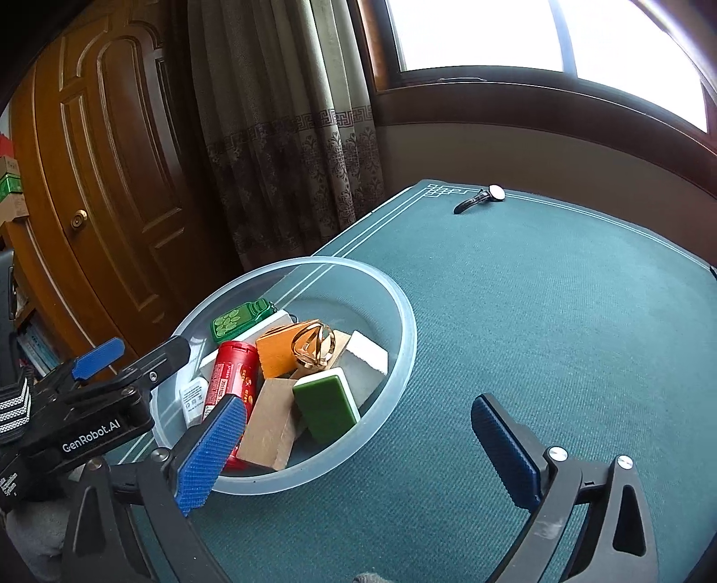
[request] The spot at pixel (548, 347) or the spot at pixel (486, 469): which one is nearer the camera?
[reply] The spot at pixel (486, 469) is closest.
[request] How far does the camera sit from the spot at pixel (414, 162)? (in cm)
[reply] I'd estimate 69.8 cm.
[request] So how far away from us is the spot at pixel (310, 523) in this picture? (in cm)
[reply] Approximately 12.4 cm.
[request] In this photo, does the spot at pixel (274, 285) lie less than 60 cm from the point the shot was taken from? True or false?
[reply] True
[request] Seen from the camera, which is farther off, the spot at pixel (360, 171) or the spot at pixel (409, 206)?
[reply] The spot at pixel (360, 171) lies farther out.
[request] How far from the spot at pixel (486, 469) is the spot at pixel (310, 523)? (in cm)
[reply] It's about 10.7 cm.
